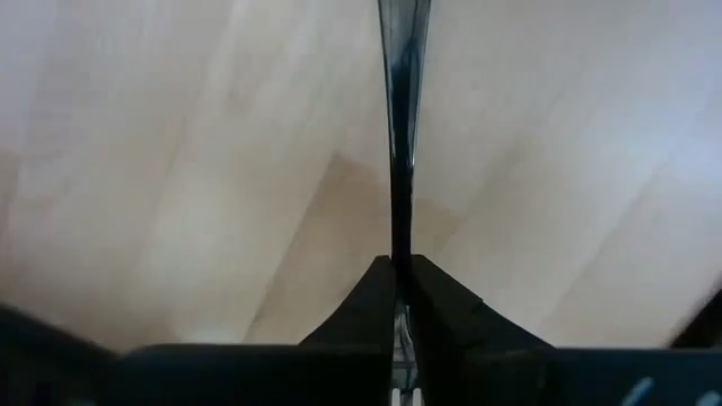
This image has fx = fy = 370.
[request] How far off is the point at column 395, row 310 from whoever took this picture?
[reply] 0.072 metres
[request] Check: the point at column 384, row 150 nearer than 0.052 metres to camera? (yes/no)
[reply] no
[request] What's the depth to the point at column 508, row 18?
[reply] 0.110 metres
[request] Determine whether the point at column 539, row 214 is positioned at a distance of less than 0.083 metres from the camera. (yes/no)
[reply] no
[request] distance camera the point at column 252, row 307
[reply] 0.140 metres
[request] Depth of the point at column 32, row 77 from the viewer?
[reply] 0.115 metres
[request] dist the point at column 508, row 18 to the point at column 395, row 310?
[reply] 0.094 metres
